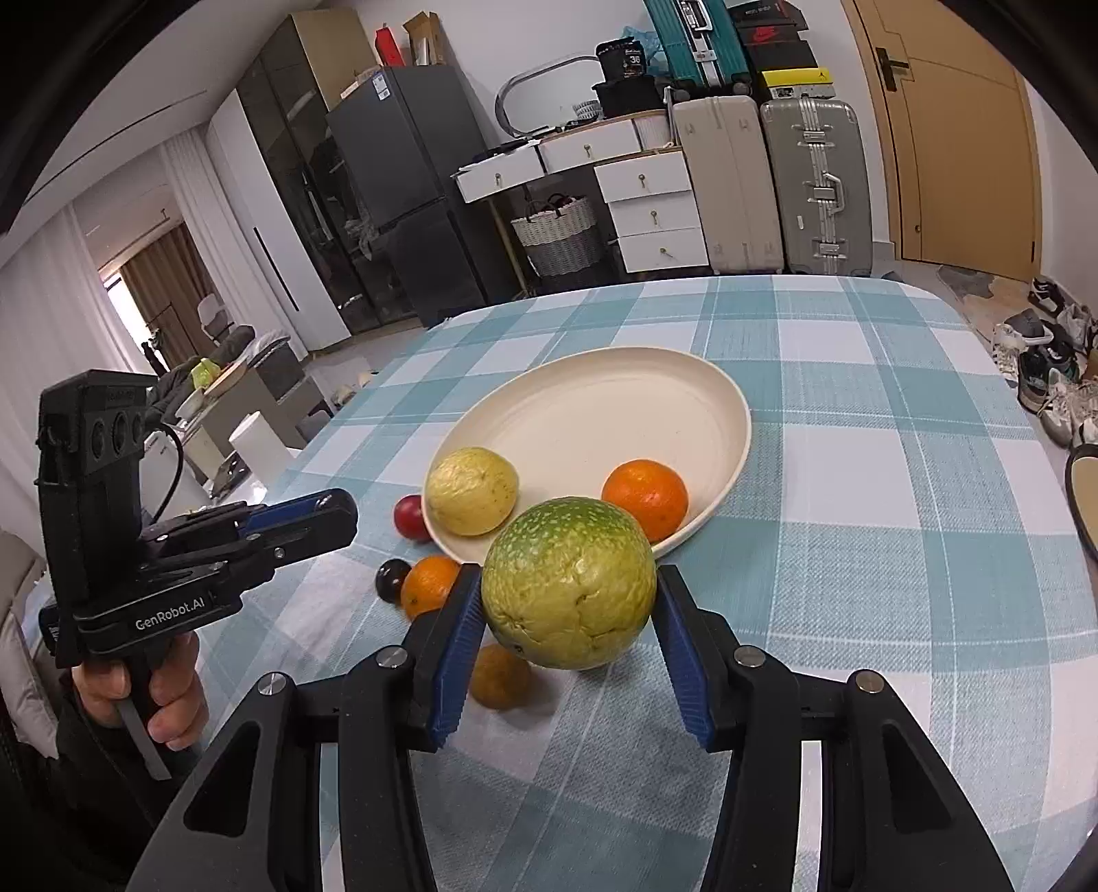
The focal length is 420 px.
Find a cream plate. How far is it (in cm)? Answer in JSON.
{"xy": [577, 416], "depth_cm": 29.2}
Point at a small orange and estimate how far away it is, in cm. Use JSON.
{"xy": [425, 589], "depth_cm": 18.1}
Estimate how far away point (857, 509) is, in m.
0.174
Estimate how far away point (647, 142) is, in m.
1.142
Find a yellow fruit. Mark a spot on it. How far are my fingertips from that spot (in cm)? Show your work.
Where the fingertips would meet: pixel (573, 592), depth ~ 12.9 cm
Yellow fruit: pixel (471, 490), depth ~ 20.8 cm
Forward = object depth - fingertip depth = 20.8 - 12.9 = 7.9 cm
Right of the fingertips ~ -5.1 cm
Down from the fingertips ~ -2.9 cm
Total distance = sqrt(forward**2 + right**2 + down**2) = sqrt(7.9**2 + (-5.1)**2 + (-2.9)**2) = 9.8 cm
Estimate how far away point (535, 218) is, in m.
1.454
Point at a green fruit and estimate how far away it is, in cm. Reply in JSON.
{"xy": [569, 577], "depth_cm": 9.6}
